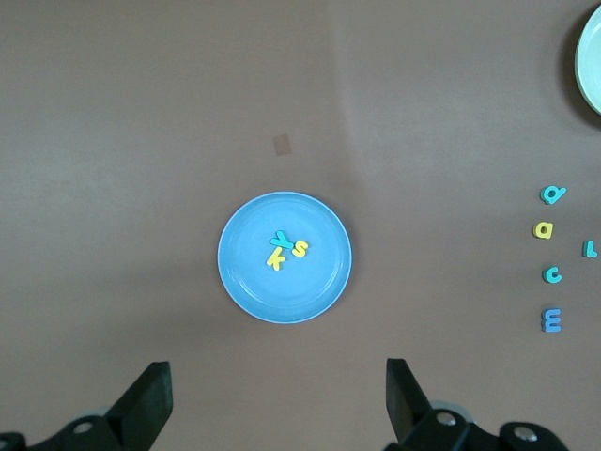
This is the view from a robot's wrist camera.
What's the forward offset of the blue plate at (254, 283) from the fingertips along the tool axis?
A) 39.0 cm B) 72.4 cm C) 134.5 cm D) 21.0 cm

A

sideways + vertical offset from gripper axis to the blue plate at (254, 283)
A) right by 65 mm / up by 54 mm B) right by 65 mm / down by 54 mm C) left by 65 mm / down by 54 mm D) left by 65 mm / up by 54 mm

C

